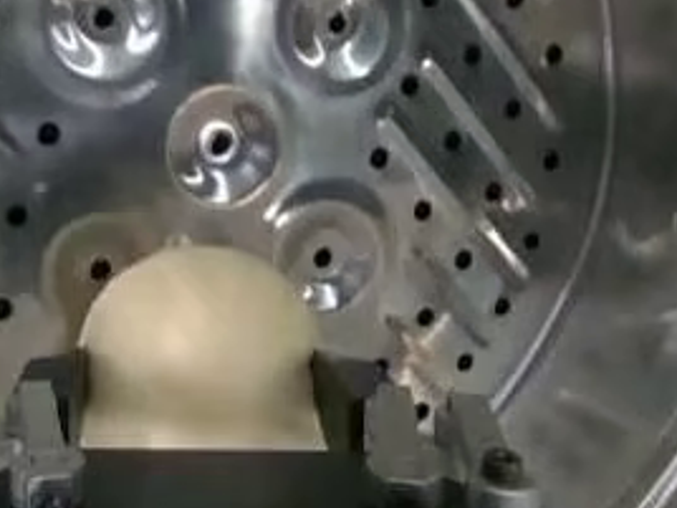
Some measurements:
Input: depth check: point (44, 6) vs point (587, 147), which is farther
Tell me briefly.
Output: Point (587, 147) is deeper.
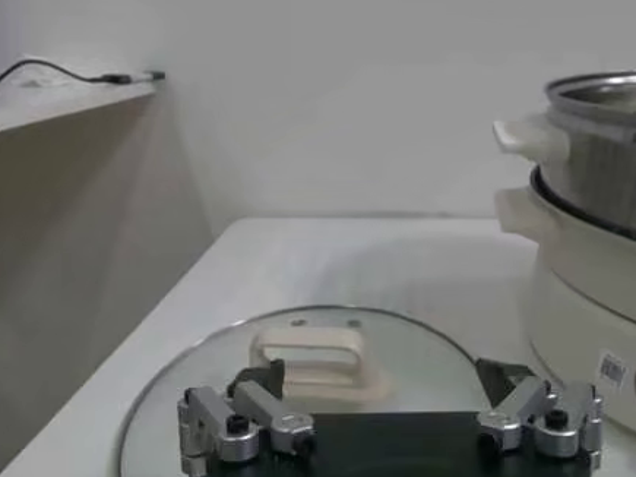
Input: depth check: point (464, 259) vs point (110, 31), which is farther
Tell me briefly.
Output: Point (110, 31) is deeper.
